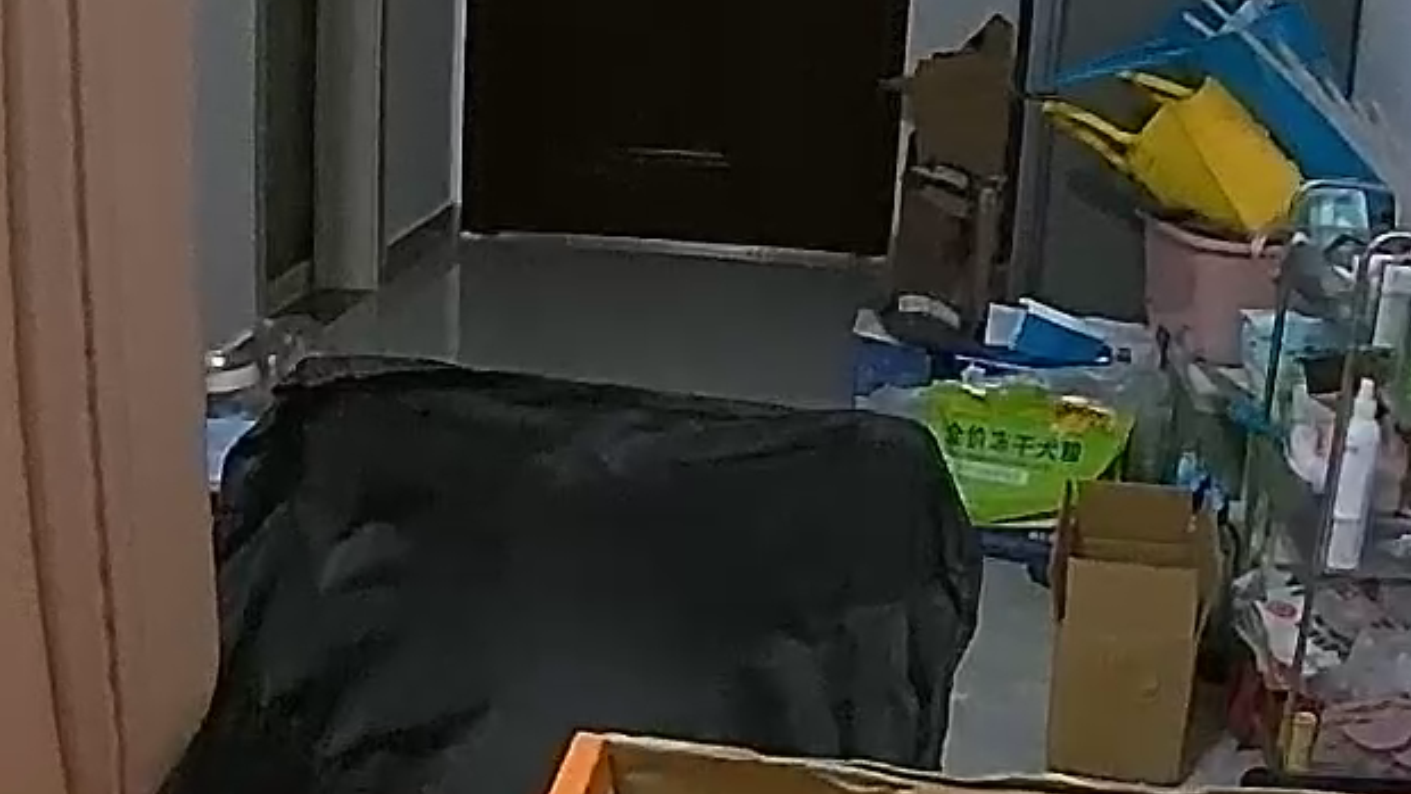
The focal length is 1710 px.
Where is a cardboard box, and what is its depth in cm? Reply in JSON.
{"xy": [1136, 556], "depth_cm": 197.8}
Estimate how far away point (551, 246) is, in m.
4.557
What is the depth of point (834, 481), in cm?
102.6
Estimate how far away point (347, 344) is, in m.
3.509
